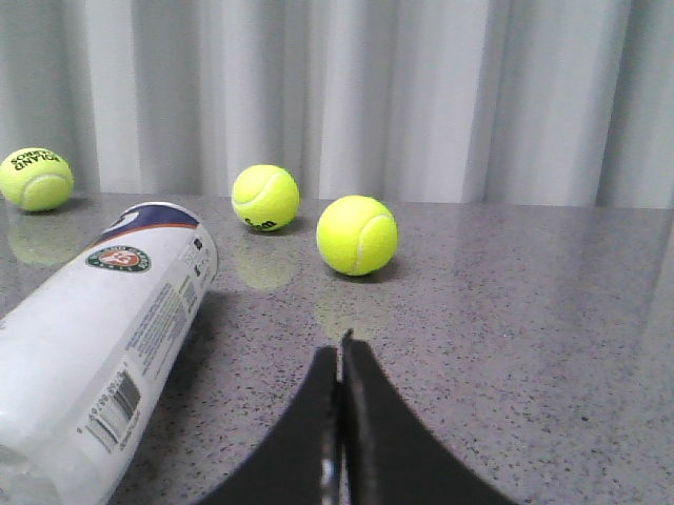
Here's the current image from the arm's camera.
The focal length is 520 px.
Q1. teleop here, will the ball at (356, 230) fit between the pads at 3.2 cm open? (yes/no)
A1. no

